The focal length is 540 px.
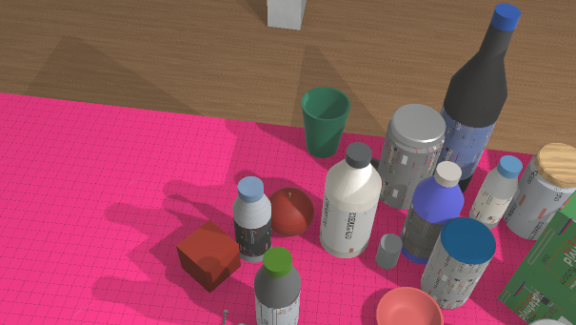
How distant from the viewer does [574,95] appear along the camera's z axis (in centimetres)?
195.9

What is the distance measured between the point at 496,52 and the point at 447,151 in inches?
6.34

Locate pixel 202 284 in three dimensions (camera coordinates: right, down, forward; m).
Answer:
(-0.109, 0.156, 0.693)

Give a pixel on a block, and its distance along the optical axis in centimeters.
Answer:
[208, 255], 66.6 centimeters

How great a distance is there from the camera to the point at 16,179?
2.658 ft

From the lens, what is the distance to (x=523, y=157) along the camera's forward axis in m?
0.856

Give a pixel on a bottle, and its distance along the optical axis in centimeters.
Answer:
[431, 212], 63.7 centimeters

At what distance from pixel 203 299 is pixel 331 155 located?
30.3 cm

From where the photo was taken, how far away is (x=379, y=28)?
220.4 cm

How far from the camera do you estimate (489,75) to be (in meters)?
0.642

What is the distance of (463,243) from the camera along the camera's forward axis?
0.601m

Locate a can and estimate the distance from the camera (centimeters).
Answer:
(458,261), 59.2 centimeters

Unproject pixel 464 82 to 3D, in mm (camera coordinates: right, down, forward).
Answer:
(222, -101, 663)

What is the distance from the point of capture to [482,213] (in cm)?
74.2

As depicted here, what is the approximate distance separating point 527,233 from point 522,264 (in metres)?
0.134

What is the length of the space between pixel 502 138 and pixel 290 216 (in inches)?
52.34

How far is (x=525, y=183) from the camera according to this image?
0.700 m

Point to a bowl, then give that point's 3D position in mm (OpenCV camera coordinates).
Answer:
(409, 318), at (155, 199, 665)
